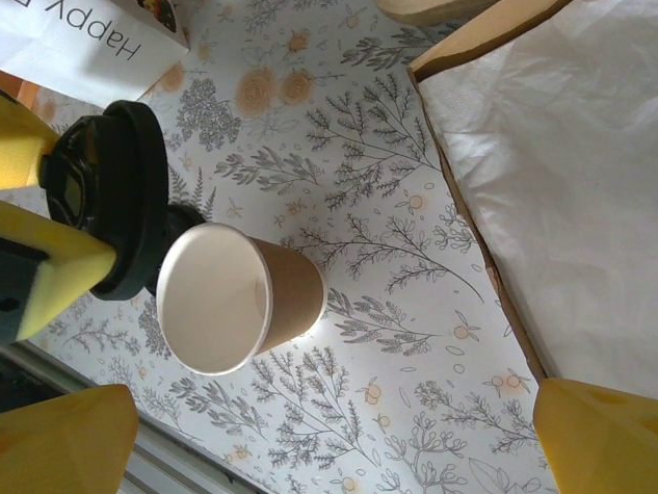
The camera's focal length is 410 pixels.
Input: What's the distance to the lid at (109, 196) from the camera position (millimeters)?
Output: 150 mm
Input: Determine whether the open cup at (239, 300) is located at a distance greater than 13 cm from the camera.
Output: Yes
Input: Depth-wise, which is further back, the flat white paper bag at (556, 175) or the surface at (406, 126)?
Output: The surface at (406, 126)
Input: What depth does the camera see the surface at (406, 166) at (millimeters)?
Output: 279 mm
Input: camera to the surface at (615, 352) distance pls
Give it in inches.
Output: 7.4 in
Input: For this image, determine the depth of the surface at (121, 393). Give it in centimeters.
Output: 8.9 cm
